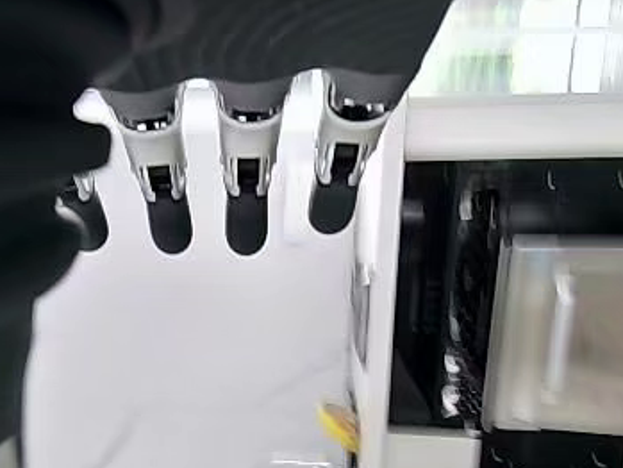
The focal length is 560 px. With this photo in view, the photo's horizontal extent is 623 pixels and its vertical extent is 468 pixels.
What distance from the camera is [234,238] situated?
0.747 ft

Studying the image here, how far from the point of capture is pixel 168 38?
0.069m

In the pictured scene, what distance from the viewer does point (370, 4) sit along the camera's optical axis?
77 millimetres

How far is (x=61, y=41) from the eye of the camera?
5.1 cm

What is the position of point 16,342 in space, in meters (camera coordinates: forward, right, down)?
(0.056, -0.031, 0.011)

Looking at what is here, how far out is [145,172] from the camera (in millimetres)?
137

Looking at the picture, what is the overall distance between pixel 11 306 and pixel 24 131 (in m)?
0.017

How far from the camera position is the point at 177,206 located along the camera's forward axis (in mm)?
189

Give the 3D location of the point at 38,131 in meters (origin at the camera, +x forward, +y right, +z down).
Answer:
(0.051, -0.025, -0.010)

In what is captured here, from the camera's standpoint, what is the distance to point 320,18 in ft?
0.249

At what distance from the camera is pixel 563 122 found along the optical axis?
3.596 ft

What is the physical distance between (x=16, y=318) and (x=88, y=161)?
18 millimetres
